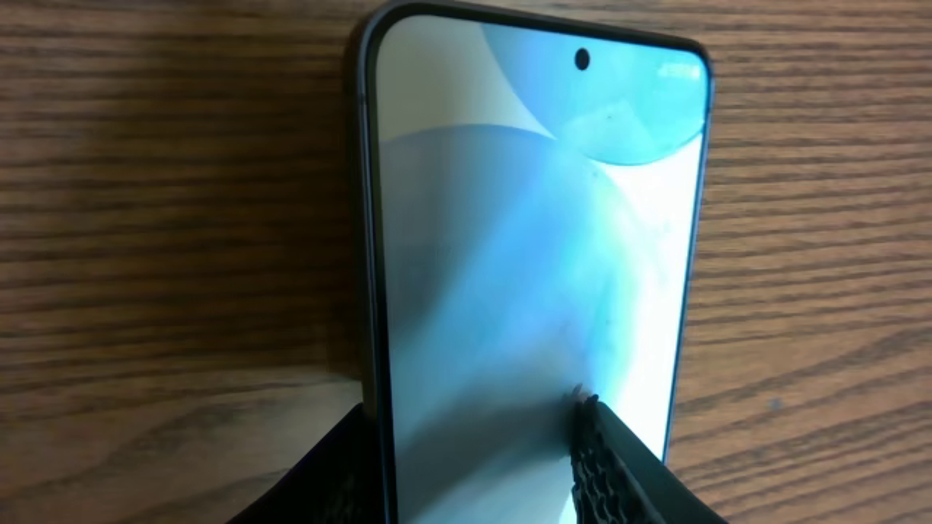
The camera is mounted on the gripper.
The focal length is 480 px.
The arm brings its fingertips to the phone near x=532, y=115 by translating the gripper 1.1 centimeters right, 6.0 centimeters up and 0.8 centimeters forward.
